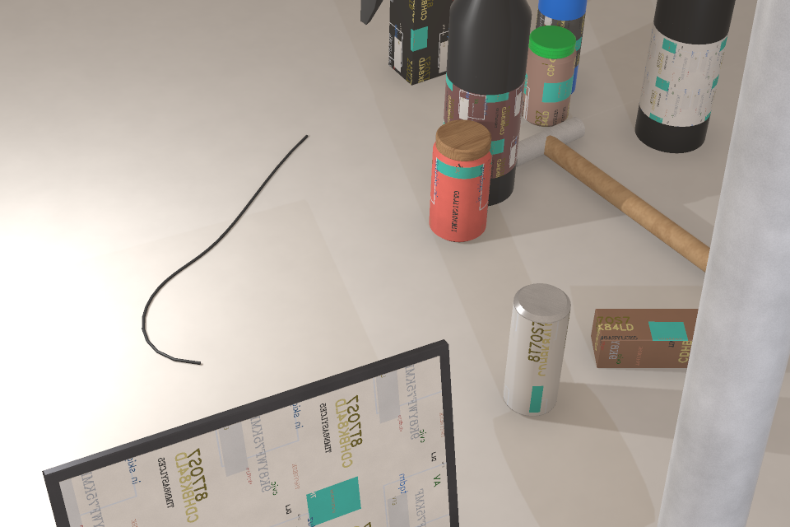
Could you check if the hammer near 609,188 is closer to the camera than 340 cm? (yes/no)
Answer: yes
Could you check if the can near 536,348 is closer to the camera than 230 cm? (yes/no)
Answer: yes
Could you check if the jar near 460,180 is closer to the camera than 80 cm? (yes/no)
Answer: no
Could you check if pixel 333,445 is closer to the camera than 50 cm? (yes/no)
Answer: no
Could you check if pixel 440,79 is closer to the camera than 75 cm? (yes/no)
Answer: no
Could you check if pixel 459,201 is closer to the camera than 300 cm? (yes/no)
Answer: yes
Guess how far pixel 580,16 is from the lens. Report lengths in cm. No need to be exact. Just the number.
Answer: 162
